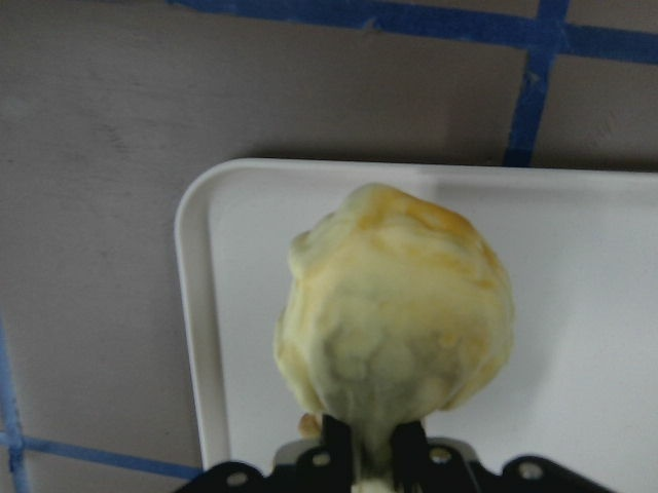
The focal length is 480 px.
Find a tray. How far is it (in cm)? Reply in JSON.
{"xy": [576, 339], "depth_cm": 20.7}
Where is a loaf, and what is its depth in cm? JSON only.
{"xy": [396, 319], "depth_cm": 13.3}
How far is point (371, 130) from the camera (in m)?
0.19
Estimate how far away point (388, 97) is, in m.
0.18
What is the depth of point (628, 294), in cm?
19.7
